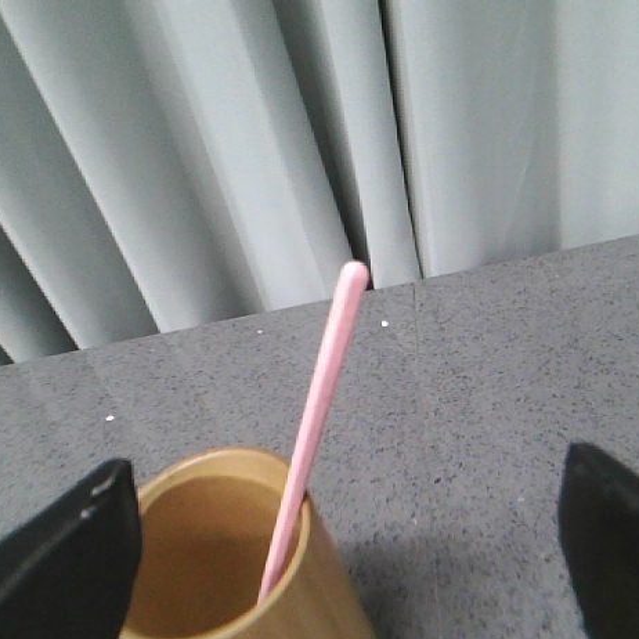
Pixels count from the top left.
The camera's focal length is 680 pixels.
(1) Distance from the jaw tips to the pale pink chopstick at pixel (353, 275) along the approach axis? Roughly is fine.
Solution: Close to 9 cm.
